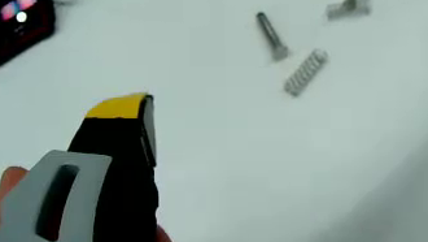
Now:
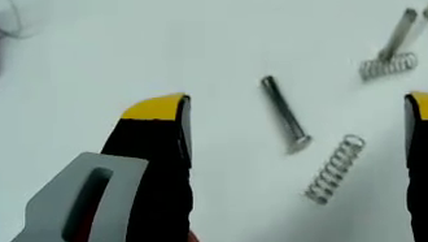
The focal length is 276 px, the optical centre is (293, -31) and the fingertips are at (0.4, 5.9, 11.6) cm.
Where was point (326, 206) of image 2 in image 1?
[297, 98]
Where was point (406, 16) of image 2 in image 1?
out of view
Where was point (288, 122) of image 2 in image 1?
[272, 39]
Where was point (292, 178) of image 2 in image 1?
[273, 79]
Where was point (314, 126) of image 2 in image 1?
[291, 43]
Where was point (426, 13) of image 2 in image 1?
out of view
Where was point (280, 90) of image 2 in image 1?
[269, 23]
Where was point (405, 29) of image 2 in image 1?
out of view
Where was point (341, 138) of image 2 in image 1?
[311, 51]
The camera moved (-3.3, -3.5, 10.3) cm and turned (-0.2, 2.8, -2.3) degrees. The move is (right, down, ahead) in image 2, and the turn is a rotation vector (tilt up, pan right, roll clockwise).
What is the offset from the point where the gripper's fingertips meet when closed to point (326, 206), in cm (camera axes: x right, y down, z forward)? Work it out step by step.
Same point in image 1: (297, 98)
Lens distortion: too large to triangulate
Depth ≈ 12.5 cm
Right of the camera ≈ 2.1 cm
Down from the camera ≈ 14.9 cm
From the fingertips = (right, down, depth) - fingertips = (2.1, 14.9, 12.5) - (0.4, 5.9, 11.6) = (1.7, 9.0, 0.9) cm
Is that point where the fingertips would close? no
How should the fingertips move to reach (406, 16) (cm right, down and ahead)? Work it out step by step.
Same point in image 1: out of view, so can't triangulate
Depth ≈ 19.6 cm
Right of the camera ≈ 8.6 cm
Down from the camera ≈ 3.6 cm
From the fingertips = (right, down, depth) - fingertips = (8.6, 3.6, 19.6) - (0.4, 5.9, 11.6) = (8.2, -2.3, 8.0) cm
Is that point where the fingertips would close? no
